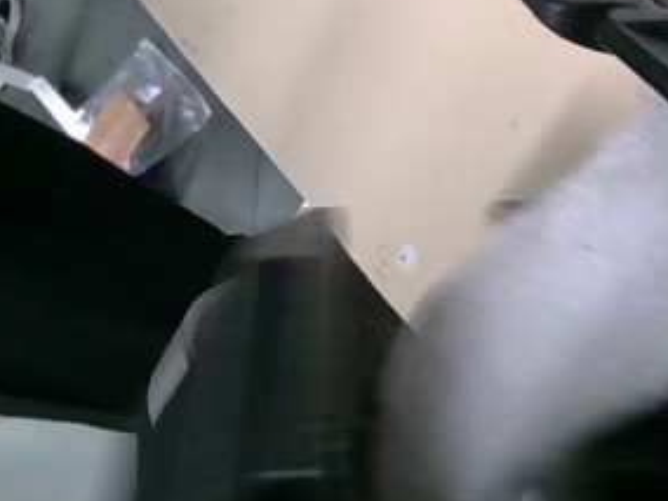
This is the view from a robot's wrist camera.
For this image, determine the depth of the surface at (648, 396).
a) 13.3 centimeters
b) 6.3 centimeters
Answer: b)
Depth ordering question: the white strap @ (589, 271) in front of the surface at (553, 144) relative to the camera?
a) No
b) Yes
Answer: b)
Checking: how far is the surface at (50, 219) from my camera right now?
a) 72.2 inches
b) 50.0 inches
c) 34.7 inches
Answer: c)
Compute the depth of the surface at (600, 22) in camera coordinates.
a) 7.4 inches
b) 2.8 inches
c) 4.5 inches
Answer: b)
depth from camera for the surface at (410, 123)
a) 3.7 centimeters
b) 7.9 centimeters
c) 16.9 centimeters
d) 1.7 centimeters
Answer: c)
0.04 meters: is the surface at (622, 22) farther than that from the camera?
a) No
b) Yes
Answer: b)
